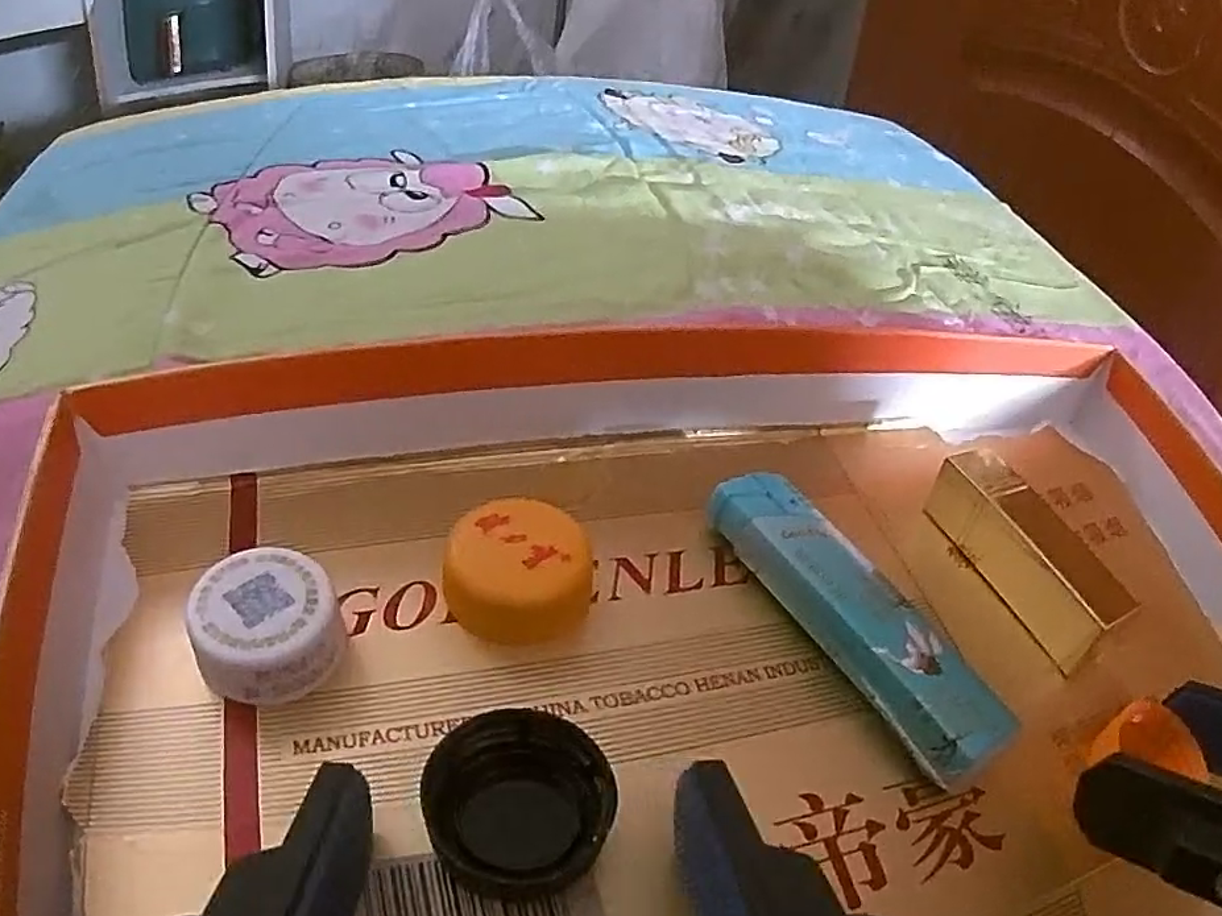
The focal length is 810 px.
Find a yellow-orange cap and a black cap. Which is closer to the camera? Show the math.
Yellow-orange cap: pixel (518, 564), depth: about 15.3 cm
Black cap: pixel (518, 796), depth: about 12.6 cm
Compare the depths: 12.6 < 15.3
Closer: black cap
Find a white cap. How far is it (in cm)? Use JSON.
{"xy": [261, 612], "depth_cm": 14.0}
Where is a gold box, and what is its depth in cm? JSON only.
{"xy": [1015, 541], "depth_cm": 16.4}
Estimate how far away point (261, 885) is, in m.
0.09
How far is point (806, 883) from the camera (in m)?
0.09
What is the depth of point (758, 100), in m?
0.43
